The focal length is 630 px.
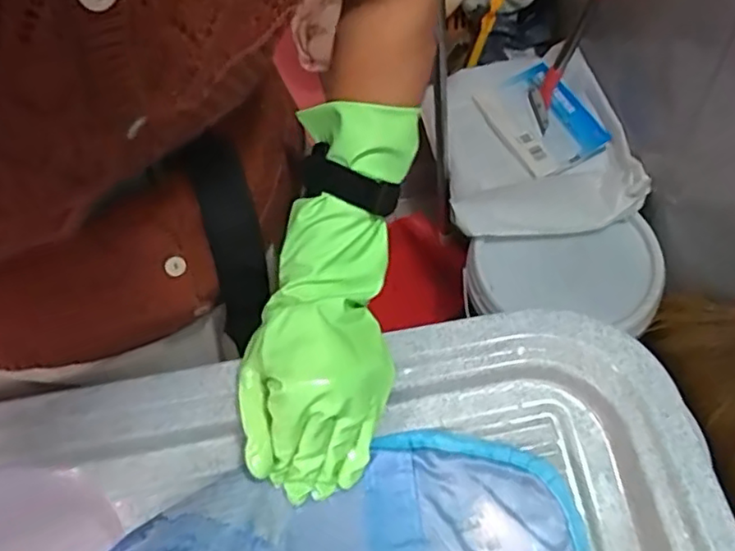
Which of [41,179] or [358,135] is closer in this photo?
[41,179]

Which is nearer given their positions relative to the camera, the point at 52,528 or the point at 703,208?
the point at 52,528

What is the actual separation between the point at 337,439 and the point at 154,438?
0.417 ft

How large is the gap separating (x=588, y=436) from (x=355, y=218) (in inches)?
8.62

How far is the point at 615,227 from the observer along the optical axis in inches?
38.13

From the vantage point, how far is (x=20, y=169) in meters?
0.231

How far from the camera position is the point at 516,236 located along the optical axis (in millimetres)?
961

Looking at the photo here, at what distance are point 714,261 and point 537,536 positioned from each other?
1.927ft

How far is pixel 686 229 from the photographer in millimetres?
907

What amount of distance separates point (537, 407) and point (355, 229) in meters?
0.179

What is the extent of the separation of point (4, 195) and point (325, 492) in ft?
0.881

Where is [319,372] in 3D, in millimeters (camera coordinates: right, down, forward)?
(-27, 57, 379)

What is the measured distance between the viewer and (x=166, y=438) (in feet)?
1.444

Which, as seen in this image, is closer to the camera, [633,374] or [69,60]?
[69,60]

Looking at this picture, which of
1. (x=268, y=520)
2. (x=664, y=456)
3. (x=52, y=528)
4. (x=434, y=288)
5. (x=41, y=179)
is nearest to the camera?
(x=41, y=179)

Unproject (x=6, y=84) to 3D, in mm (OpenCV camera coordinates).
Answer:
(-109, -59, 206)

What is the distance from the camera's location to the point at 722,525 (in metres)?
0.349

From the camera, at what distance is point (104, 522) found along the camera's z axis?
541 millimetres

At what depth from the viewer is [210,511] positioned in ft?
1.345

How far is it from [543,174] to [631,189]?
0.149 meters

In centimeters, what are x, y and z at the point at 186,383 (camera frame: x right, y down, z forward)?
(-11.7, 7.1, 43.3)

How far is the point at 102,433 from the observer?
1.413 feet

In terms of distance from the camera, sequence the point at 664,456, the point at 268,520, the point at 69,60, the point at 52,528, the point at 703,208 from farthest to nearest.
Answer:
1. the point at 703,208
2. the point at 52,528
3. the point at 268,520
4. the point at 664,456
5. the point at 69,60
